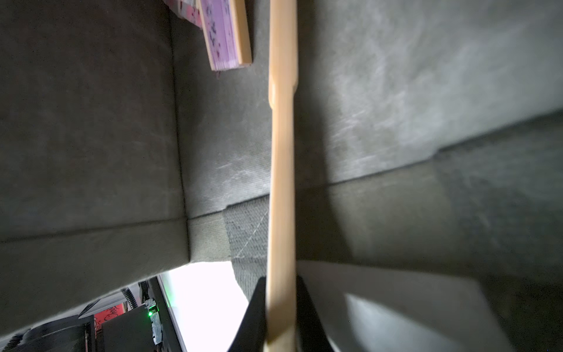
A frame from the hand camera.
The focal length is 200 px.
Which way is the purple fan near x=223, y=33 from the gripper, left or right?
Left, judging by the image.
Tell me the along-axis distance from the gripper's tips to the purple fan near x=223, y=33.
Approx. 0.058 m.
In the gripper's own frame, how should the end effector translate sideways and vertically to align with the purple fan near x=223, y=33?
Move 0.030 m left and 0.103 m up.
